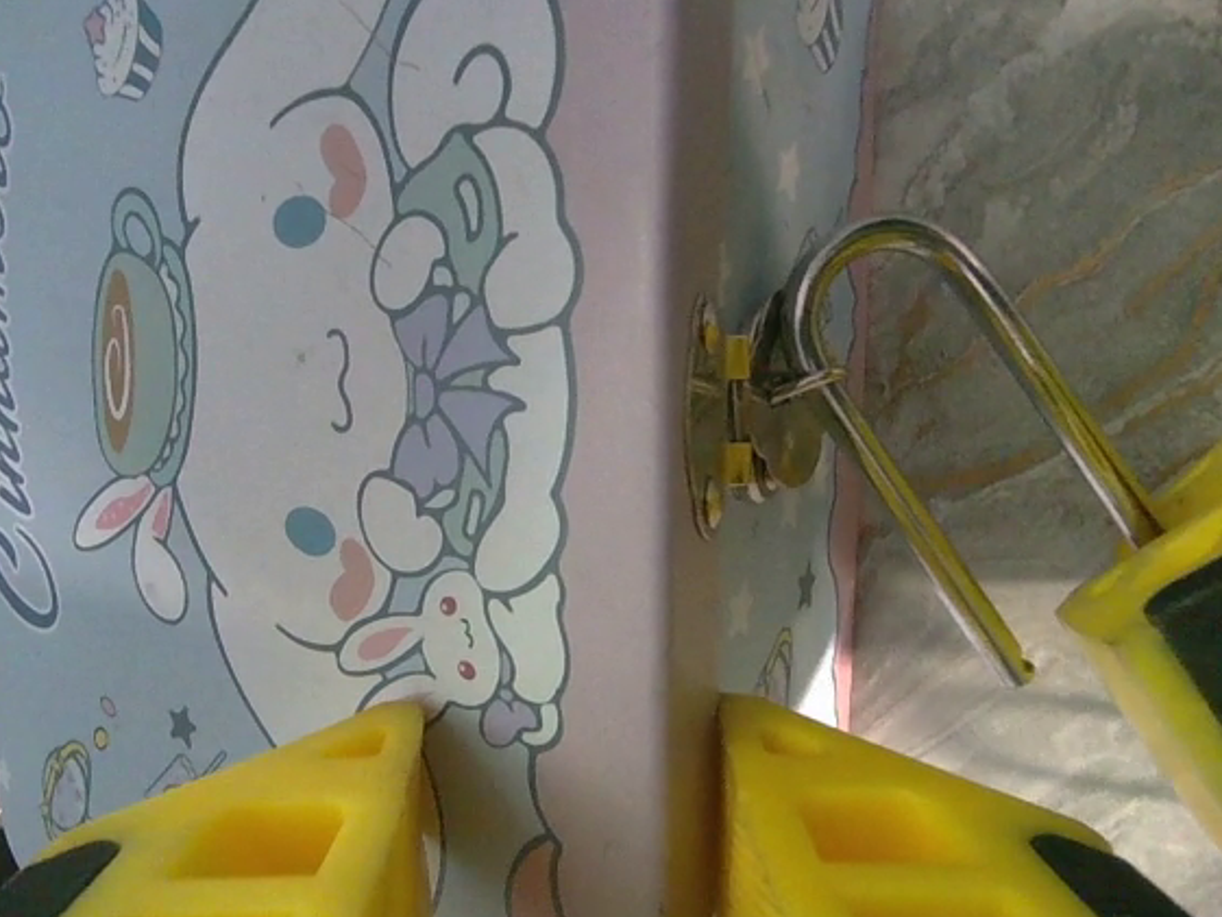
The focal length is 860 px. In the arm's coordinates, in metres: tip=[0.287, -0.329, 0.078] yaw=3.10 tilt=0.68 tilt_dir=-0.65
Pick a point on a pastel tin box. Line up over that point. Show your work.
Pastel tin box: at (351, 208)
Spot straight below the gripper: (569, 754)
Gap right in the picture ≈ -0.021 m
Gap up in the picture ≈ 0.059 m
Picture right, in the arm's axes = (cos(yaw), sin(yaw)) = (cos(3.10), sin(3.10)) = (-0.999, 0.042)
Picture up, in the arm's axes = (-sin(yaw), cos(yaw)) = (-0.042, -0.999)
Move = gap right × picture right + gap up × picture up = -0.021 × (-0.999, 0.042) + 0.059 × (-0.042, -0.999) = (0.019, -0.060) m
New position = tip + move = (0.287, -0.329) + (0.019, -0.060) = (0.306, -0.389) m
Distance to move = √(0.019² + (-0.060)²) = 0.063 m
Lined up before moving (within 0.02 m)? 0.063 ≥ 0.02, so no
